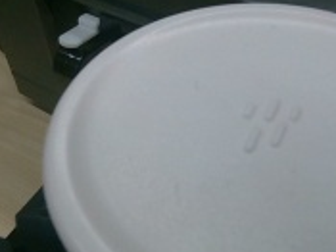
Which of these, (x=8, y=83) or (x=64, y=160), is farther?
(x=8, y=83)

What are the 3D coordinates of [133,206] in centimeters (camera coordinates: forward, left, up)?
(6.9, 0.6, -1.3)

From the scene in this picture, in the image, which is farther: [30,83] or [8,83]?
[8,83]

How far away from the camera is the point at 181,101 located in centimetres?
8.4

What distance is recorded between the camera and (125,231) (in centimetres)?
6.6

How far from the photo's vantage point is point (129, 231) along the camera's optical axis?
0.217ft

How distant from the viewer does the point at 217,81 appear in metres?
0.087

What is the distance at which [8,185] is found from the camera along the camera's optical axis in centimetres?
28.2

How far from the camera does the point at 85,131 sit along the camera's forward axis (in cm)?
8.0

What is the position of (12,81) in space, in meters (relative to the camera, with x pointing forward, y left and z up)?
(0.357, 0.126, 0.036)

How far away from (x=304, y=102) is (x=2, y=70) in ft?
1.095

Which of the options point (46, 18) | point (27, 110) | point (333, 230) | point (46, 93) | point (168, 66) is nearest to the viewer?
point (333, 230)

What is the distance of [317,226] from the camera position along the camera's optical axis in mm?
65

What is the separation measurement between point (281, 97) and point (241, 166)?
19 millimetres

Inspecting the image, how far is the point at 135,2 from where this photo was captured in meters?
0.193

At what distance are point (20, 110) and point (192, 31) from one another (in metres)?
0.264

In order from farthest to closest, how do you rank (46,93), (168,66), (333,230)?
(46,93) → (168,66) → (333,230)

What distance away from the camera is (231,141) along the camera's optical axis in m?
0.077

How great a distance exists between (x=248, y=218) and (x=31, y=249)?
39 mm

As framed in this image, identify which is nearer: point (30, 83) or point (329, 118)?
point (329, 118)

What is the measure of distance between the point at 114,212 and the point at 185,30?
0.154 ft

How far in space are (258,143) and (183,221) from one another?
21 millimetres

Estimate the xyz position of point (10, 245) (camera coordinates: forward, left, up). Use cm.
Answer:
(7.3, 2.7, -2.1)
